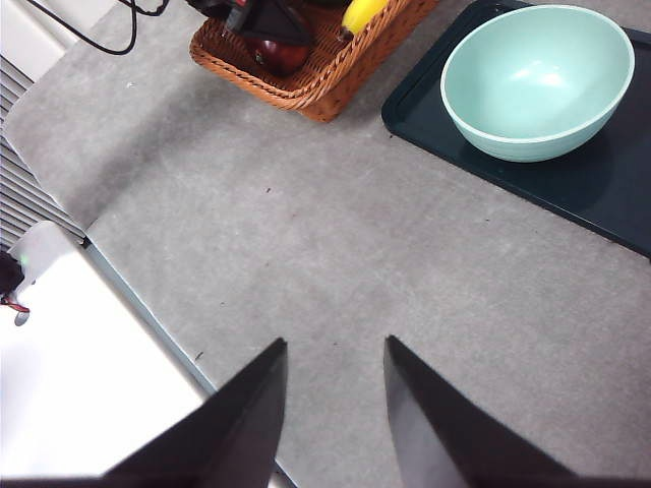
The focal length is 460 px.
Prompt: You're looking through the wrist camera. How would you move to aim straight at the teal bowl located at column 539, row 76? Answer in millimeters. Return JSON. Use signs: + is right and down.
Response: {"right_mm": 160, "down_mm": -63}

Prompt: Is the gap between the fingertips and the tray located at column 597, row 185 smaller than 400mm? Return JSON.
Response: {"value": true}

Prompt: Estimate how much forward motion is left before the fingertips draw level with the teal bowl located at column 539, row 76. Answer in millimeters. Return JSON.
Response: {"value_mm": 278}

